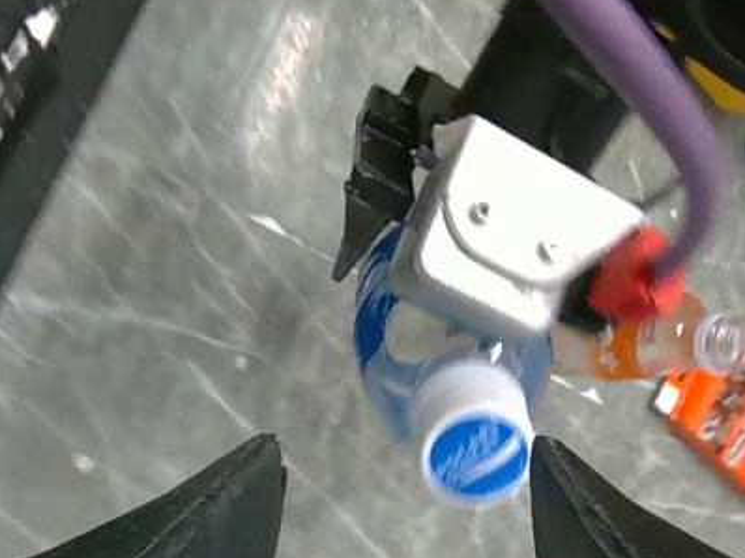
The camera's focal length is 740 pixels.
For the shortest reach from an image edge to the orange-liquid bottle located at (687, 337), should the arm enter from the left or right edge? right
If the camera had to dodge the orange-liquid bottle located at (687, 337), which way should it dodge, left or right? left
